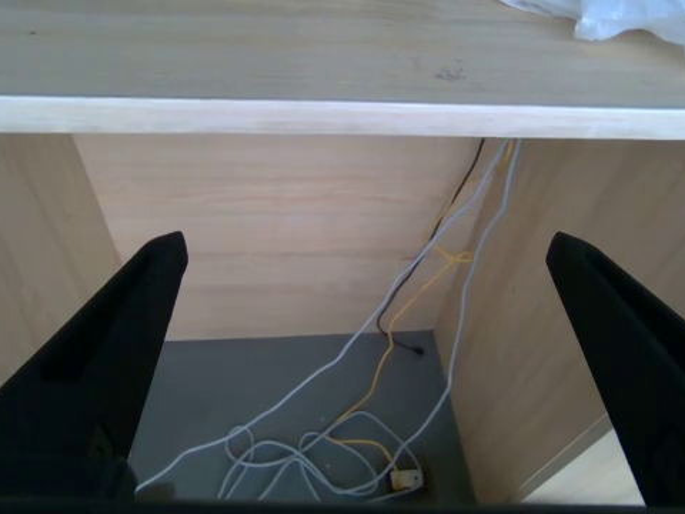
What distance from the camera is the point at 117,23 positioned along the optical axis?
263 millimetres

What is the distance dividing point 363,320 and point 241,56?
1020 mm

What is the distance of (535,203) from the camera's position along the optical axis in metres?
0.78

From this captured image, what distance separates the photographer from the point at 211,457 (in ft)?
3.44

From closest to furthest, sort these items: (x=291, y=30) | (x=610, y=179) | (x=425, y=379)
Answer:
(x=291, y=30) → (x=610, y=179) → (x=425, y=379)

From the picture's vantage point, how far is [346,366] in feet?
3.93

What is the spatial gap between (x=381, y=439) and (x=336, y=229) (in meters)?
0.50

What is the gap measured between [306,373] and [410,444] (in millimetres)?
299

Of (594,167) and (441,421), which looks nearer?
(594,167)

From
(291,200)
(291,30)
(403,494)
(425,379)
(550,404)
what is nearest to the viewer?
(291,30)

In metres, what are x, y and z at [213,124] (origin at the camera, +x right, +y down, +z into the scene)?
(-0.056, -0.057, 0.208)

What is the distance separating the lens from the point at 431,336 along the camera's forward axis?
4.154 feet

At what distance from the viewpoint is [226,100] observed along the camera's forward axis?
20.4 centimetres

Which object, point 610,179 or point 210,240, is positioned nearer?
point 610,179

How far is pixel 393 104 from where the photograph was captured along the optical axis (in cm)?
21.4

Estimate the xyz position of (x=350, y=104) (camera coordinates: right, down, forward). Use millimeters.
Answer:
(3, -67, 211)

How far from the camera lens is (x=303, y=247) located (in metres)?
1.01

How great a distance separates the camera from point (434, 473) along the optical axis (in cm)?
106.1

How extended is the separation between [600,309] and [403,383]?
112.0cm

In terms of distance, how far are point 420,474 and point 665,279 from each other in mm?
716

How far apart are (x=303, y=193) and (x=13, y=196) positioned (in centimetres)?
46.1

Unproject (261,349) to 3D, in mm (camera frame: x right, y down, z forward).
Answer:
(-206, 236, 1216)

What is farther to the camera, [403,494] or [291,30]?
[403,494]
